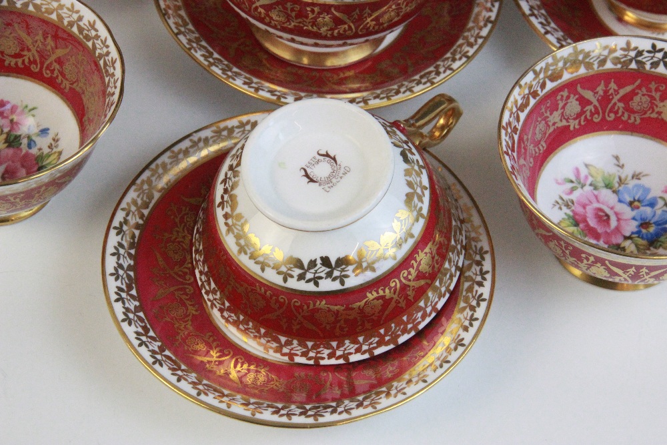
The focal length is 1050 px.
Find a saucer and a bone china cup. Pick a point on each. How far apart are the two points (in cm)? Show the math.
Saucer: at (225, 361), depth ≈ 37.7 cm
Bone china cup: at (329, 233), depth ≈ 35.3 cm
Difference in the image plane ≈ 6.0 cm
Depth difference = 37.7 - 35.3 = 2.4 cm
Total distance = √(difference in the image plane² + depth difference²) = √(6.0² + 2.4²) = 6.5 cm
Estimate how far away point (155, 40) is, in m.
0.481
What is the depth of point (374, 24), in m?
0.414
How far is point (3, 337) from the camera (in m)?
0.403
